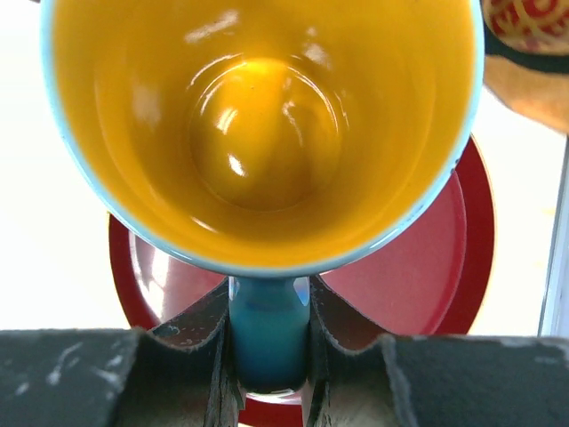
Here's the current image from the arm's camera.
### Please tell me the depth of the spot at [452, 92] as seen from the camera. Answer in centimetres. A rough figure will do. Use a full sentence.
The estimated depth of the spot at [452, 92] from the camera is 8 cm.

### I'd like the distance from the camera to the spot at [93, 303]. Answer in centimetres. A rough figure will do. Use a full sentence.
The distance from the camera to the spot at [93, 303] is 26 cm.

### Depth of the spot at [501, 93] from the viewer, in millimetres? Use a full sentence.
The spot at [501, 93] has a depth from the camera of 307 mm.

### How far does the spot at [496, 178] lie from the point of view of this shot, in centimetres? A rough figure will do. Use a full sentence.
The camera is separated from the spot at [496, 178] by 32 cm.

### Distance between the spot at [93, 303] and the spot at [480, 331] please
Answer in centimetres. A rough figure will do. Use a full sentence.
The vector from the spot at [93, 303] to the spot at [480, 331] has a length of 33 cm.

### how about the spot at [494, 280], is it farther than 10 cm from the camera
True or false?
True.

